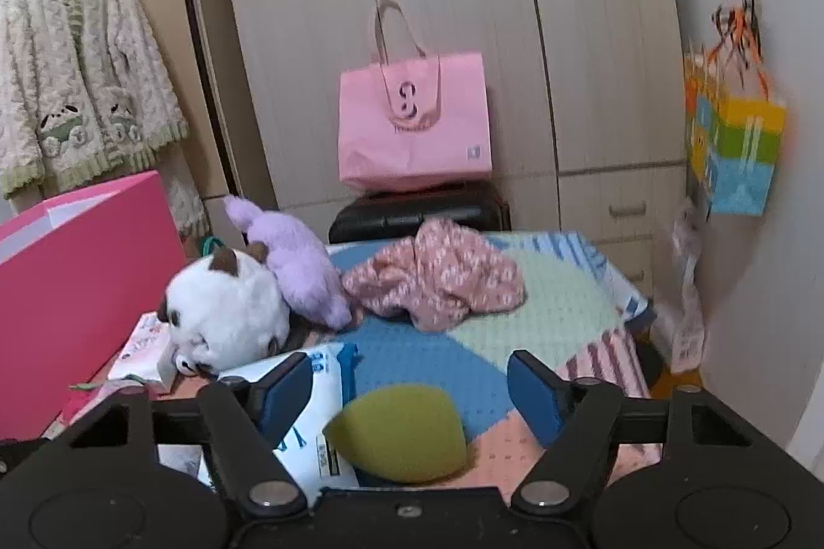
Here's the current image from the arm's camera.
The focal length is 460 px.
First claim: the green sponge is closer to the camera than the purple plush. Second claim: the purple plush is closer to the camera than the green sponge. Which should be rejected, the second claim or the first claim? -> the second claim
Trimming the picture strip by strip from its top, does the green sponge survive longer than the purple plush? -> yes
If the photo is rotated 90 degrees clockwise, which ends up farther left: the purple plush or the green sponge? -> the green sponge
